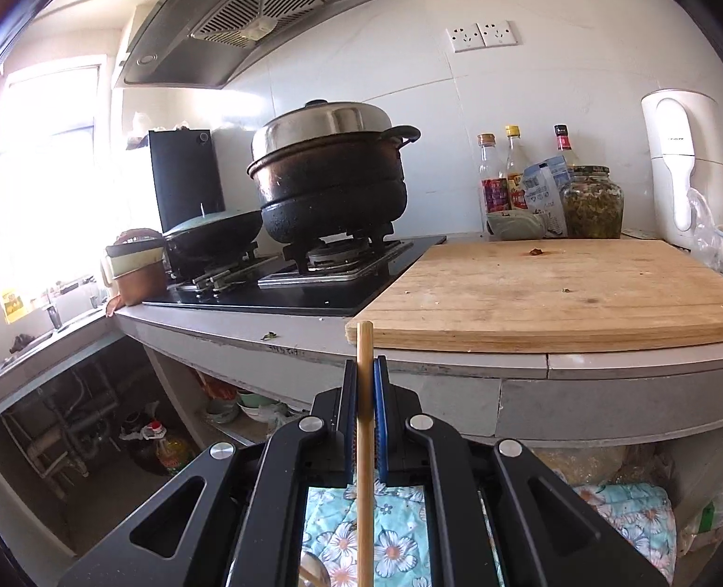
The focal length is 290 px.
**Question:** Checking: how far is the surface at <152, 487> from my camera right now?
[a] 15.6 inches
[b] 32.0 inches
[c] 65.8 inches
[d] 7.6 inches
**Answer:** b

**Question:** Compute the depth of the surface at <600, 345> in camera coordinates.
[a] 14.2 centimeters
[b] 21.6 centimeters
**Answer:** a

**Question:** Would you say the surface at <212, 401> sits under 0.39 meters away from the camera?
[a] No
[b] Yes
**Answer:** a

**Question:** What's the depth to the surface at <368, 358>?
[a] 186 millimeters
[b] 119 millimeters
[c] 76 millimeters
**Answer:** b

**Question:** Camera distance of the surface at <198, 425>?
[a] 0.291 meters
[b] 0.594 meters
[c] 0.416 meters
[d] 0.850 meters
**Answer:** d

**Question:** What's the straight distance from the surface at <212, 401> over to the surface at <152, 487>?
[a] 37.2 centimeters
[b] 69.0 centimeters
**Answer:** b

